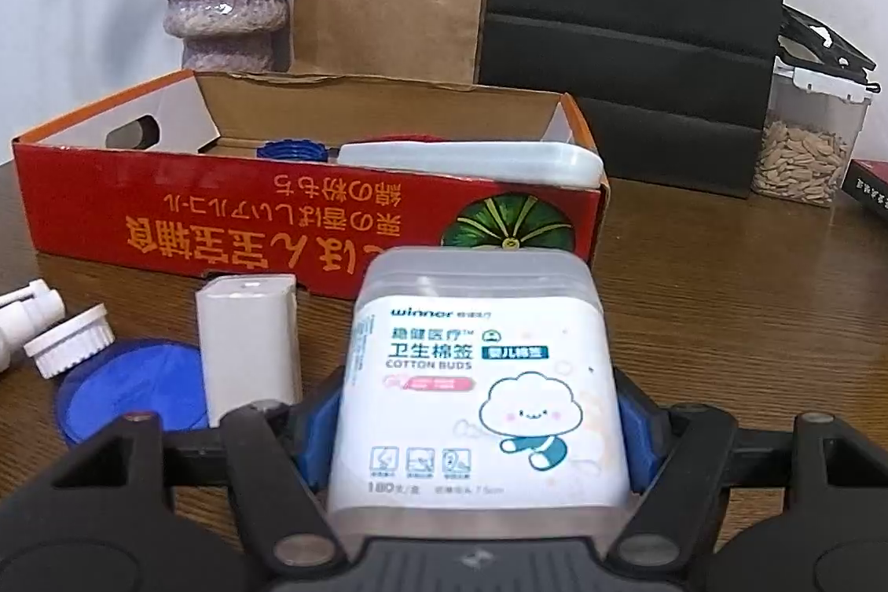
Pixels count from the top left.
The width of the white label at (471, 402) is 0.053 m.
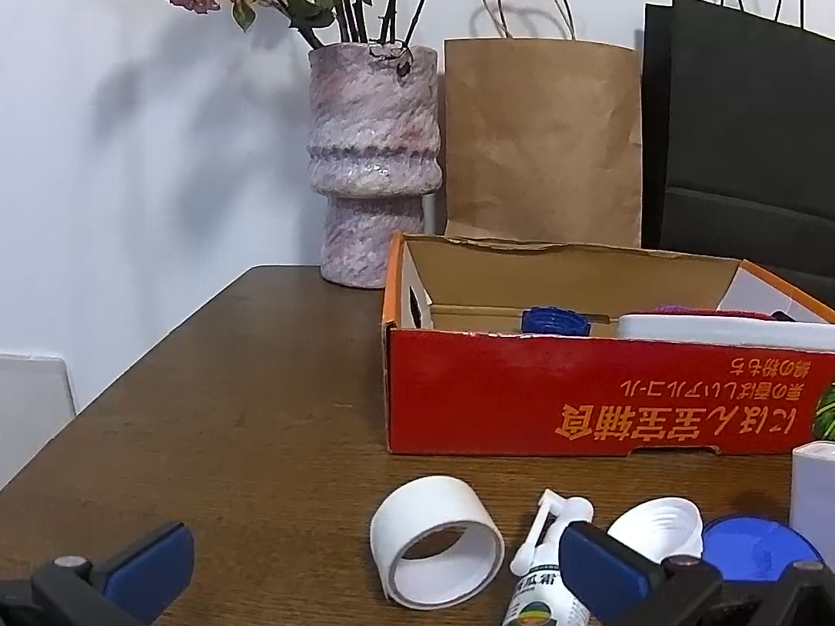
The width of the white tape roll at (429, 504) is 0.043 m.
